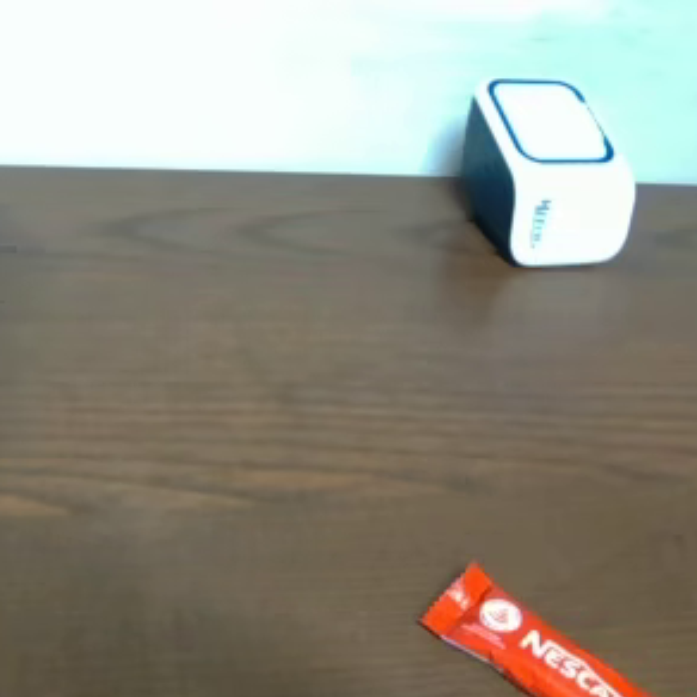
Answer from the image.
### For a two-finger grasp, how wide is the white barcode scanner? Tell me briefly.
Close to 120 millimetres.

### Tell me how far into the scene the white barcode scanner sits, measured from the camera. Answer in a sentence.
It's about 483 millimetres away.

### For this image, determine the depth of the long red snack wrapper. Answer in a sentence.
It's roughly 281 millimetres from the lens.

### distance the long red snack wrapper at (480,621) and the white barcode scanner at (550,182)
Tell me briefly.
roughly 311 millimetres

